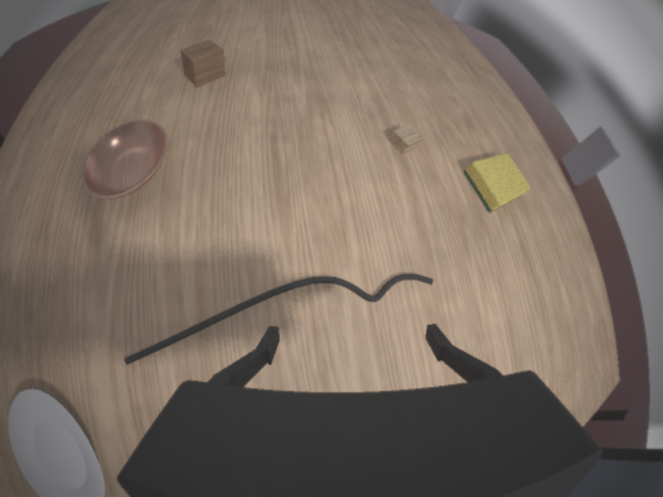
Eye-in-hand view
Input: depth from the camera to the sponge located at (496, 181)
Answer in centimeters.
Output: 33.5 centimeters
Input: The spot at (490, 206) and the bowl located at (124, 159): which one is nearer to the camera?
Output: the bowl located at (124, 159)
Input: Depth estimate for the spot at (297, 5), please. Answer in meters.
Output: 0.474 meters
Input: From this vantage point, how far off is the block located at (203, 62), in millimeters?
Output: 286 millimeters
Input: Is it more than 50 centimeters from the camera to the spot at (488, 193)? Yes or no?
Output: no
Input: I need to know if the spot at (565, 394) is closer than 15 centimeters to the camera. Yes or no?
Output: no
